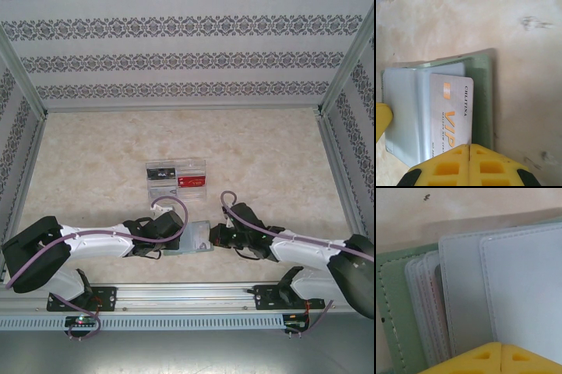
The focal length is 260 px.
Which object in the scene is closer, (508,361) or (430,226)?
(508,361)

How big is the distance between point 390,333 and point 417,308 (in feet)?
0.044

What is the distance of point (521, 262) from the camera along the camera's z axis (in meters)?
0.093

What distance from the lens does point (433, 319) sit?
96 millimetres

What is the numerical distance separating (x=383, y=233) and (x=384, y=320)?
0.104 feet

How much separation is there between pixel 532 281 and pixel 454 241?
0.107 feet

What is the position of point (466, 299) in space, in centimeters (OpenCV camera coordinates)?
(-0.1, 0.6, 9.3)

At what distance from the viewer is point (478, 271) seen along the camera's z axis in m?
0.091

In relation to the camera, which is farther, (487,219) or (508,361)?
(487,219)

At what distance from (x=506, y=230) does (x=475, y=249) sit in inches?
0.65

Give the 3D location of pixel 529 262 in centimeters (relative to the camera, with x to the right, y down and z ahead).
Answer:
(2.3, -0.7, 9.4)

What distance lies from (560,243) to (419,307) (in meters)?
0.058

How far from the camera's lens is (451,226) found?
0.100 meters

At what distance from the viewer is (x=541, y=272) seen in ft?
0.312

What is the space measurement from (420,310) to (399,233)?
2.9 centimetres

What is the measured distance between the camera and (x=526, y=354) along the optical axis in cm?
8.2

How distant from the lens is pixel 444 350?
96 millimetres

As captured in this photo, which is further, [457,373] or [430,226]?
[430,226]

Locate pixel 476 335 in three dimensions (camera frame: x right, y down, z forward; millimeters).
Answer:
(3, 20, 94)

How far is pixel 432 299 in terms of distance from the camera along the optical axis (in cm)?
9.5

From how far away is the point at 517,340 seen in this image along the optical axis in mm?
95
